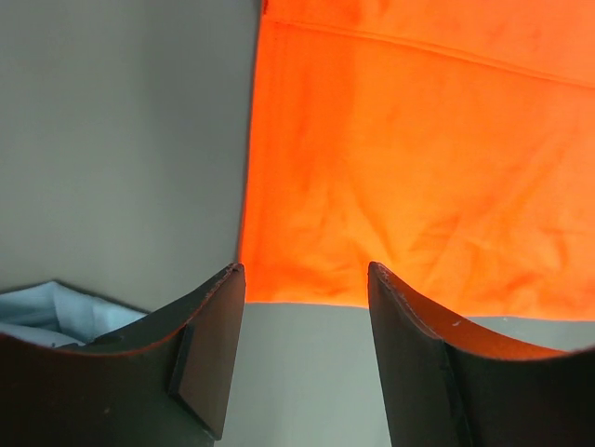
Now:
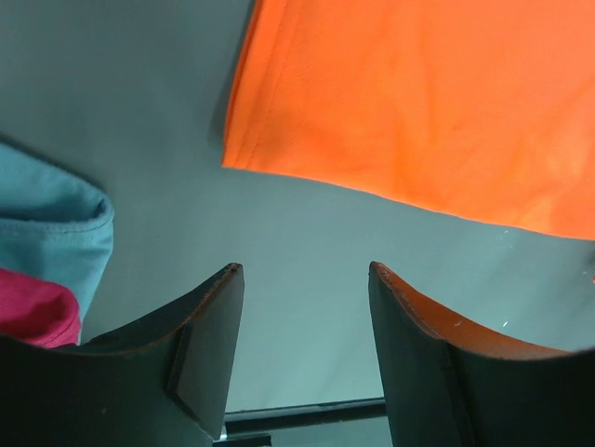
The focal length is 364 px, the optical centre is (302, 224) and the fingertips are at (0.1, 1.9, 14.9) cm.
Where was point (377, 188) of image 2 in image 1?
[357, 303]
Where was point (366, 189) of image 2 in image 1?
[349, 304]
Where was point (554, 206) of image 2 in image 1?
[539, 294]
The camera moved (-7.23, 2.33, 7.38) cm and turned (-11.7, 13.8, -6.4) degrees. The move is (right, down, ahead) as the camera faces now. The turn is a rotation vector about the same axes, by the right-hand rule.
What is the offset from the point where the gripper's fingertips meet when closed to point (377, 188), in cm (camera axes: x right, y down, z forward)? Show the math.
Same point in image 1: (357, 303)
Lens distortion: small
Without the rotation = (357, 303) rotated by (11.7, -13.8, 6.4) degrees = (264, 228)
Shift in x = 264 − 377 = -113 px
Pixels from centre = 264 − 302 = -38 px
Depth = (focal length × move right − pixels from centre × move ahead) / shift = (364 × (-7.23) − (-38) × 7.38) / (-113) = (-2631.72 − (-280.44)) / (-113) = -2351.28 / (-113) = 20.8 cm
Right of the camera = (x − centre x) × depth / focal length = (377 − 302) × 20.8 / 364 = 4.3 cm
Down from the camera = (y − centre y) × depth / focal length = (188 − 224) × 20.8 / 364 = -2.1 cm
Offset = (right, down, depth) − fingertips = (4.3, -2.1, 20.8) − (0.1, 1.9, 14.9) = (4.2, -4.0, 5.9) cm
If I closed now, would that point be between the fingertips? no
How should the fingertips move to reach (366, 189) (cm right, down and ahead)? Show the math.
Same point in image 1: (349, 304)
Lens distortion: small
Without the rotation = (349, 304) rotated by (11.7, -13.8, 6.4) degrees = (256, 228)
Shift in x = 256 − 366 = -110 px
Pixels from centre = 256 − 302 = -46 px
Depth = (focal length × move right − pixels from centre × move ahead) / shift = (364 × (-7.23) − (-46) × 7.38) / (-110) = (-2631.72 − (-339.48)) / (-110) = -2292.24 / (-110) = 20.8 cm
Right of the camera = (x − centre x) × depth / focal length = (366 − 302) × 20.8 / 364 = 3.7 cm
Down from the camera = (y − centre y) × depth / focal length = (189 − 224) × 20.8 / 364 = -2.0 cm
Offset = (right, down, depth) − fingertips = (3.7, -2.0, 20.8) − (0.1, 1.9, 14.9) = (3.6, -3.9, 5.9) cm
If I closed now, would that point be between the fingertips? no
